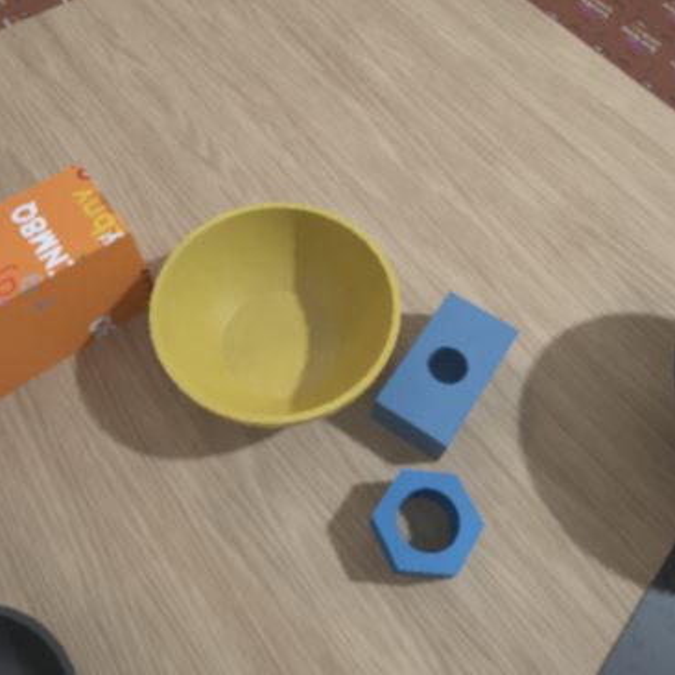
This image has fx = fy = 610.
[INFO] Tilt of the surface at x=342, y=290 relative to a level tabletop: 50°
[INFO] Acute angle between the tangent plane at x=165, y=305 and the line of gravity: 14°
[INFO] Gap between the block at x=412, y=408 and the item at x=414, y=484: 9 mm
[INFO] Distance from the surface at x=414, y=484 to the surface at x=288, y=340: 91 mm
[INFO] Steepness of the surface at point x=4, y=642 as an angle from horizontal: 47°
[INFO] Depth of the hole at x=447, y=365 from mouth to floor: 15 mm
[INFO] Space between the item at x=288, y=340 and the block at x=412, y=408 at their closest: 7 mm
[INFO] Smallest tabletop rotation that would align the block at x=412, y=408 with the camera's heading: 31°
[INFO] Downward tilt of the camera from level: 64°
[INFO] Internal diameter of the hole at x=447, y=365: 18 mm
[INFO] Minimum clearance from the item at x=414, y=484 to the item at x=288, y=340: 34 mm
